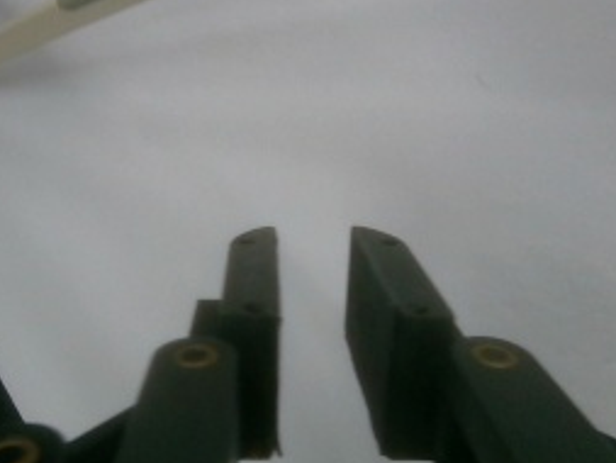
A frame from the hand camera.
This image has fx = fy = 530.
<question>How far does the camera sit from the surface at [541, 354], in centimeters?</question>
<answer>14.4 centimeters</answer>
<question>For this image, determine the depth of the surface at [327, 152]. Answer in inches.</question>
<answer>6.9 inches</answer>
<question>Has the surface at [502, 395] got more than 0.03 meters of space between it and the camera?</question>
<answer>Yep</answer>
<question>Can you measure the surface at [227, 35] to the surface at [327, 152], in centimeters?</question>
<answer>6.3 centimeters</answer>
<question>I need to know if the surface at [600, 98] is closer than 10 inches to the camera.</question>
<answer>Yep</answer>
